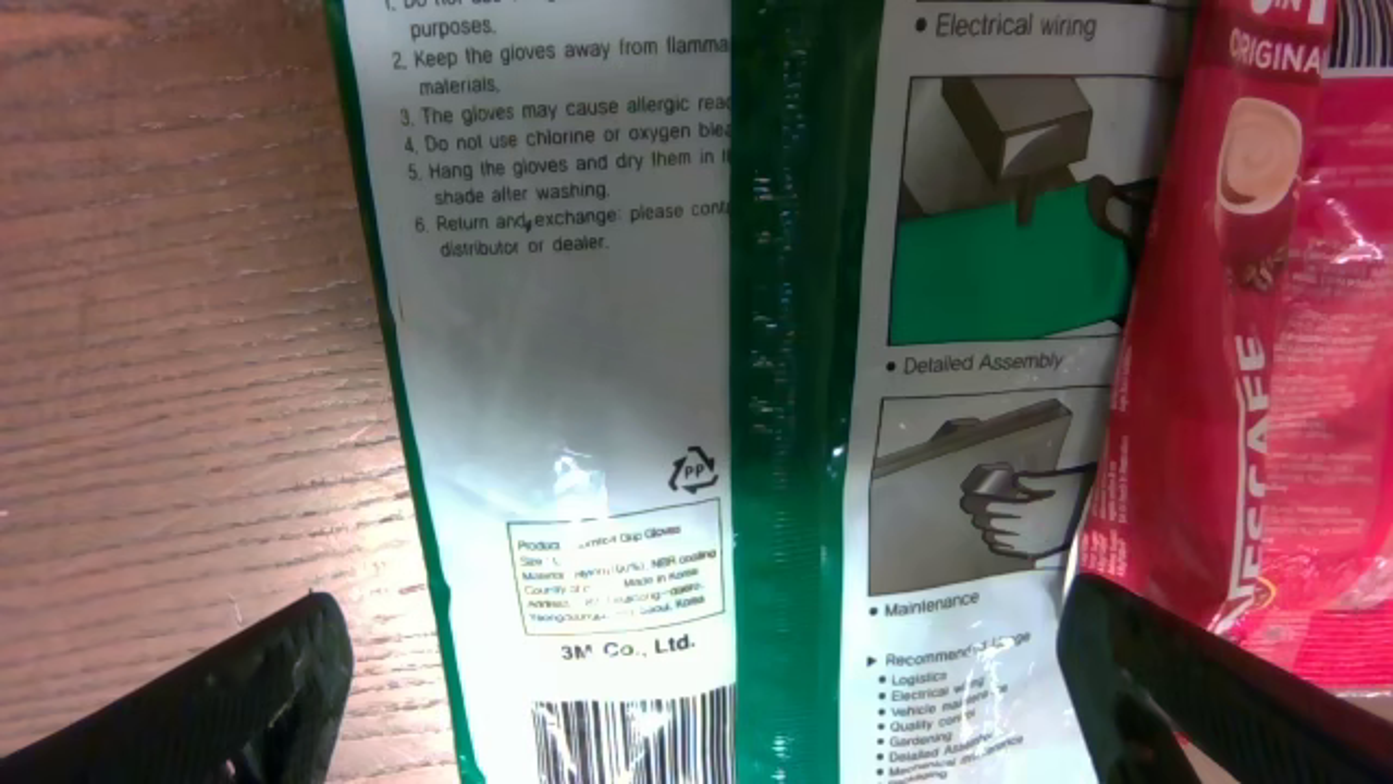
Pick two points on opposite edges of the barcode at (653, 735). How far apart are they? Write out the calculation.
True size: about 3.6 cm
Edge pixels: (536, 735), (732, 735)
Size in pixels = 732 - 536 = 196 px
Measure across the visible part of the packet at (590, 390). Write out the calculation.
True size: about 4.9 cm
Edge pixels: (394, 393), (725, 389)
Size in pixels = sqrt((725 - 394)^2 + (393 - 389)^2) = 331 px
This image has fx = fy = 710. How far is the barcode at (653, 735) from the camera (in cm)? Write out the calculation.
Depth = focal length * true size / size in pixels = 710 * 3.6 / 196 = 13.0 cm
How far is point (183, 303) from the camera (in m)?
0.13
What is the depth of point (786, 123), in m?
0.10
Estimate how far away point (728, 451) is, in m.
0.11
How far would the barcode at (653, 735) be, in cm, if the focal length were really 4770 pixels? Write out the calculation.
Depth = focal length * true size / size in pixels = 4770 * 3.6 / 196 = 87.6 cm
